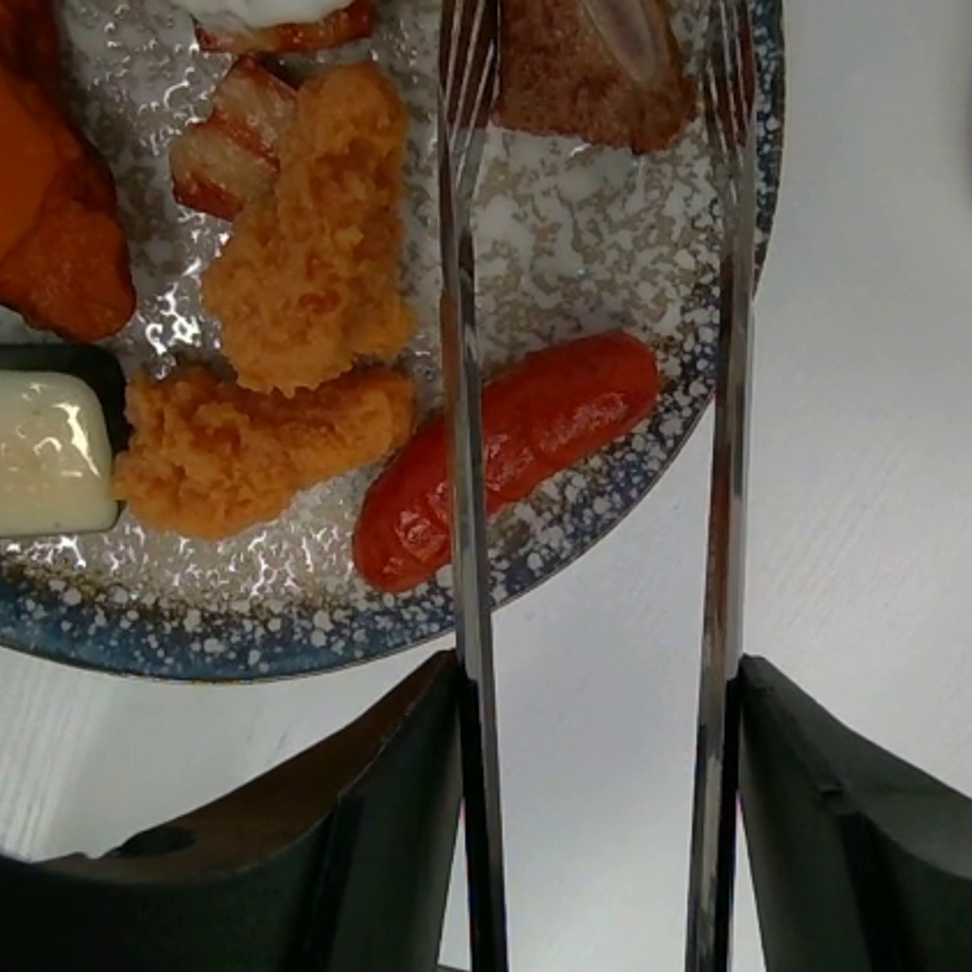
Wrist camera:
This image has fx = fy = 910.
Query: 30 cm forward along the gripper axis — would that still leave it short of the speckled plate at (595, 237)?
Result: Nope.
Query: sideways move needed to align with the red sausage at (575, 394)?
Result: Approximately 0.8 cm left.
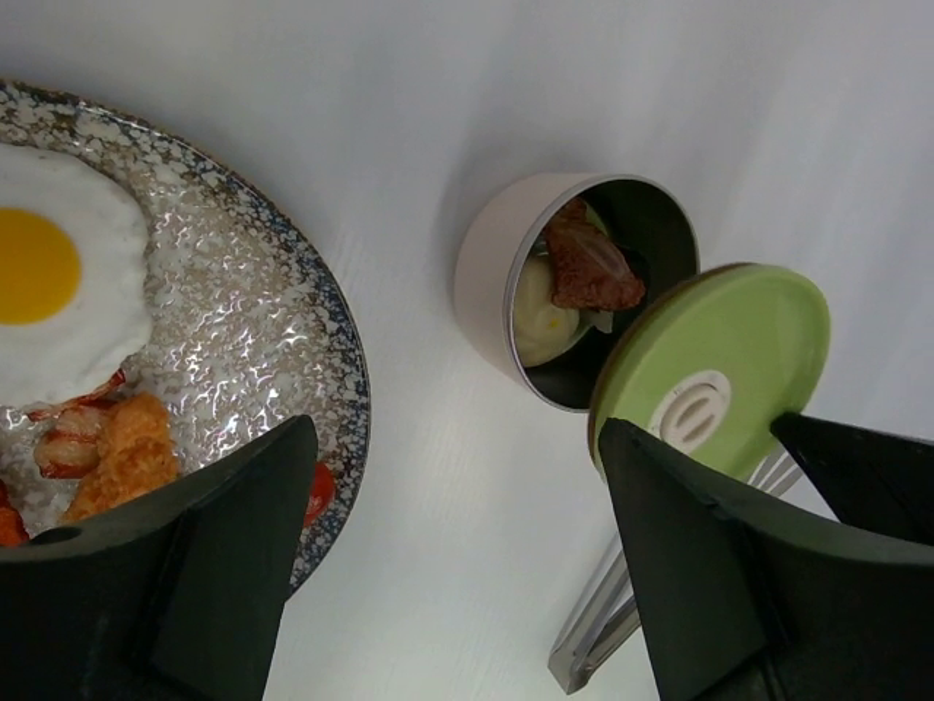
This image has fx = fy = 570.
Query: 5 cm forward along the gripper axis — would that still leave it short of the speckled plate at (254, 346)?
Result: Yep.
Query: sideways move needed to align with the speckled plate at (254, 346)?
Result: Approximately 9.5 cm left.
